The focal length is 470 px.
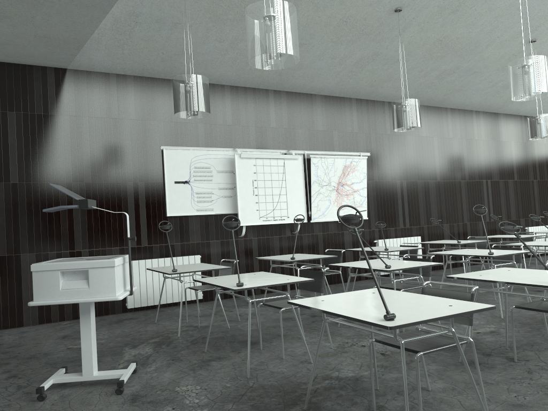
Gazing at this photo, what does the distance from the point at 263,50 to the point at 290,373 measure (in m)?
2.33

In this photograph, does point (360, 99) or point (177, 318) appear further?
point (360, 99)

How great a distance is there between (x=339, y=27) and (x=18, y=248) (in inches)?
198

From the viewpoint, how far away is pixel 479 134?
10108mm

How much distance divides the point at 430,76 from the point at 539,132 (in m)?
2.00

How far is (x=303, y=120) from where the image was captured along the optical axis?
313 inches

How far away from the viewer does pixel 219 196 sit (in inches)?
278

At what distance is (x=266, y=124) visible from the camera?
7.59m

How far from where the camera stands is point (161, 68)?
6.61 m

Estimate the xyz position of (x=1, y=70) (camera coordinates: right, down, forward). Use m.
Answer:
(-3.36, -1.66, 5.84)

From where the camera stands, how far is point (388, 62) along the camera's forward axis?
7.62 metres

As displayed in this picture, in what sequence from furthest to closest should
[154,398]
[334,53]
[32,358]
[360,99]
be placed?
[360,99] > [334,53] > [32,358] > [154,398]

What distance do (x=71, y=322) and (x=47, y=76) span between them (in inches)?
124

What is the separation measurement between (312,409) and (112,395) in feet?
4.62

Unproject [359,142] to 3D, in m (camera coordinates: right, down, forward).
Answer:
(1.54, -1.14, 8.50)

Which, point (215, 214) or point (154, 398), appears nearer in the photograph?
point (154, 398)

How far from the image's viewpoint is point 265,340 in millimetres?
4526

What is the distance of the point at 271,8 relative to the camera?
3.21 m

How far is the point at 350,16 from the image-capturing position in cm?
635

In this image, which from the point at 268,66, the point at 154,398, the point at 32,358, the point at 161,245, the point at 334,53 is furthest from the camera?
the point at 334,53

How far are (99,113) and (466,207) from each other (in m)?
7.25

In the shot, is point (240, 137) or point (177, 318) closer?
point (177, 318)

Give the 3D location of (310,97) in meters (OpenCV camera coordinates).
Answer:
(0.62, -1.84, 8.07)
